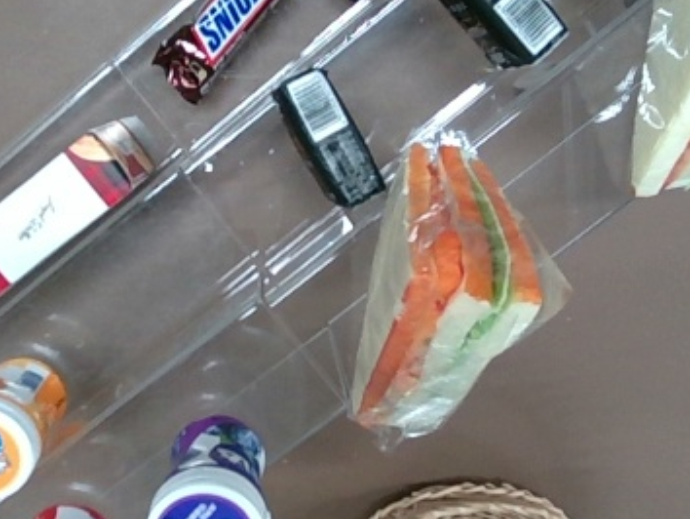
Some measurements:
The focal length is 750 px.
**Question:** what depth is point <546, 276> at
**Answer:** 29.4 cm

**Question:** What's farther from the viewpoint: the sandwich located at <449, 289> or point <88, 147>? Don't guess: give n/a if it isn't shown.
**Answer:** point <88, 147>

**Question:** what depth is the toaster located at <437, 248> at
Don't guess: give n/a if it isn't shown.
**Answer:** n/a

**Question:** How far back from the lens is point <460, 94>?
**Answer:** 52.3 cm

